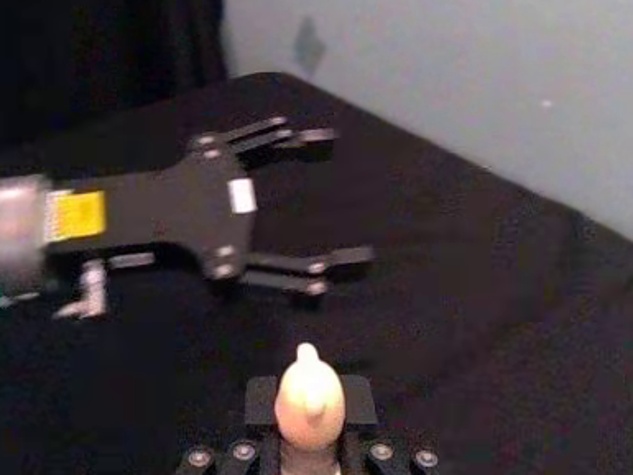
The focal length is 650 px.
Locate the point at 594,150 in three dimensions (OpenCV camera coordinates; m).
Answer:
(0.199, -0.063, 0.472)

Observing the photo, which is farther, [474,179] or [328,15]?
[328,15]

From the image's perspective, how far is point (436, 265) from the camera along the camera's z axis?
0.463 metres

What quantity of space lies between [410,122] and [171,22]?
0.400 m

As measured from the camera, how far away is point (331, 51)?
2.313ft

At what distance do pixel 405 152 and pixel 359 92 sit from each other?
12.4 centimetres

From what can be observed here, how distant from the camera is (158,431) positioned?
0.360 metres

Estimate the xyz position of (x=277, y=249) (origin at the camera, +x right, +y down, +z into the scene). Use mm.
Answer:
(-31, 8, 497)

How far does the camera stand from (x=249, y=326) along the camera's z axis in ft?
1.401

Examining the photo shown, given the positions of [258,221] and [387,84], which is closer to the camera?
[258,221]

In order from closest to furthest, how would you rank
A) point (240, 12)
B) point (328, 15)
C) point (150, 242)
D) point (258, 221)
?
point (150, 242), point (258, 221), point (328, 15), point (240, 12)

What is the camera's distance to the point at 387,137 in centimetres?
63.2

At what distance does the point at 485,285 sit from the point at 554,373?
0.082 m

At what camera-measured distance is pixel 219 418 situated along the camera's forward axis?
1.199ft

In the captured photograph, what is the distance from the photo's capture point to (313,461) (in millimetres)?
149

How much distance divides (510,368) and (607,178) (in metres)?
0.179

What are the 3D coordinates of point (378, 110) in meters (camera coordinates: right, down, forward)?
(0.065, -0.133, 0.673)

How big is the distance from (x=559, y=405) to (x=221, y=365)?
192 mm

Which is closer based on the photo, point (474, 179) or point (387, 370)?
point (387, 370)

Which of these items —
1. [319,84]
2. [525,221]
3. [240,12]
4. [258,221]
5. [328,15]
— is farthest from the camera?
[240,12]

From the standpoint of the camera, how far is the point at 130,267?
11.79 inches

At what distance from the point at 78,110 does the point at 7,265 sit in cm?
66.7

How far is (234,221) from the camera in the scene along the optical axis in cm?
29.8
